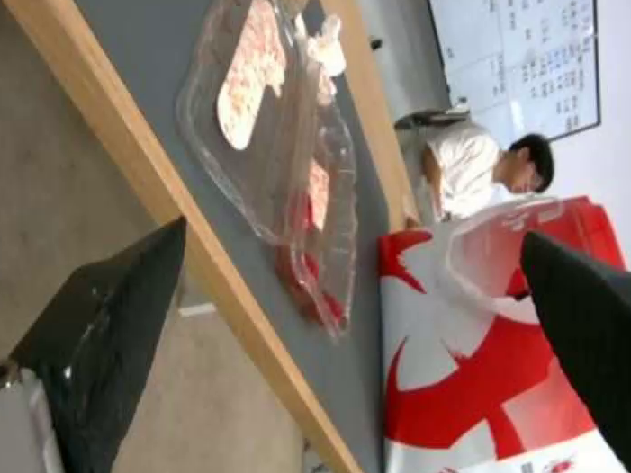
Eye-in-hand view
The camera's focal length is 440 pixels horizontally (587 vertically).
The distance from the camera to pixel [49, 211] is 40.5 inches.
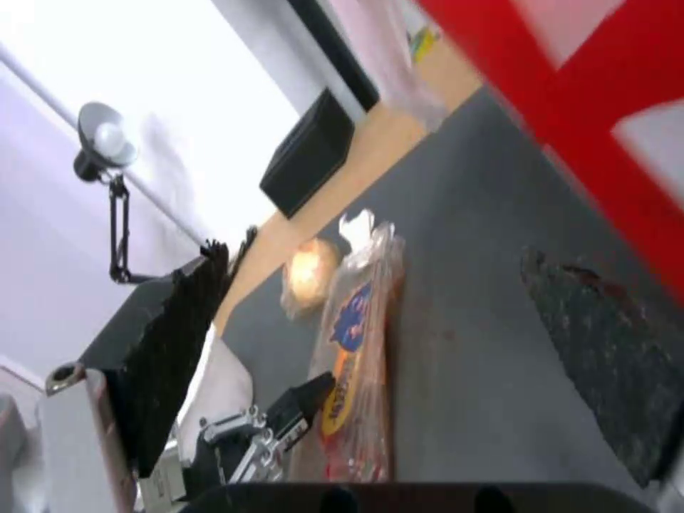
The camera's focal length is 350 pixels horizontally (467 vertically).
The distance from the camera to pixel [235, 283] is 37.4 inches.
